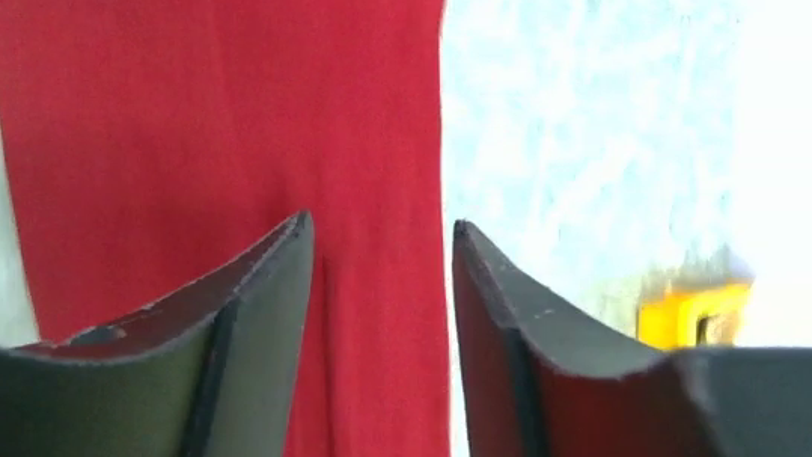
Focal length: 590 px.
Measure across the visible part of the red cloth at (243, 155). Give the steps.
Actual span ≈ 25.7 cm
Opposite edges: (7, 158), (439, 154)
Apparent span = √((439 − 7)² + (158 − 154)²) = 432 px
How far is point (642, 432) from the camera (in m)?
0.037
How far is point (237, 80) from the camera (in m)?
0.322
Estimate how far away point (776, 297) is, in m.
0.635
